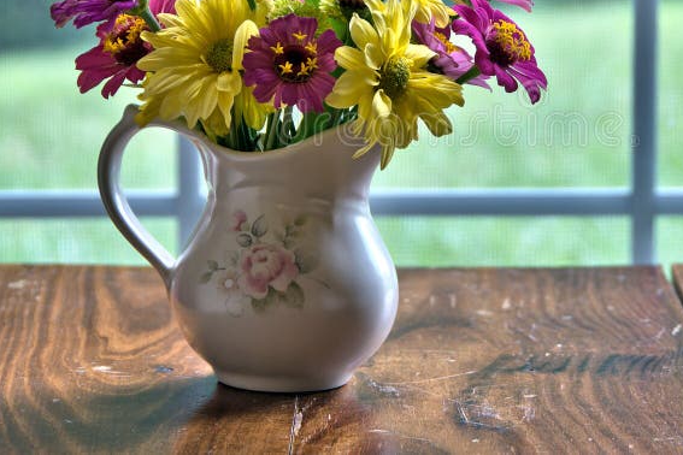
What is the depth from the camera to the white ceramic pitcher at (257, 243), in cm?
131.7
